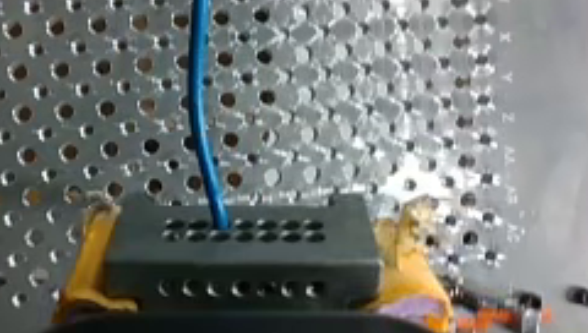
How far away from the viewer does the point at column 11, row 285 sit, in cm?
35.1 cm, roughly.

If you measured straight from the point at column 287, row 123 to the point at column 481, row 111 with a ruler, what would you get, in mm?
Straight line: 100 mm.

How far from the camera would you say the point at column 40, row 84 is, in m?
Close to 0.350 m.

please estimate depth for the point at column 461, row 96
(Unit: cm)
Somewhere near 38.4 cm.

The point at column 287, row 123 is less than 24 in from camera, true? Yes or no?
Yes

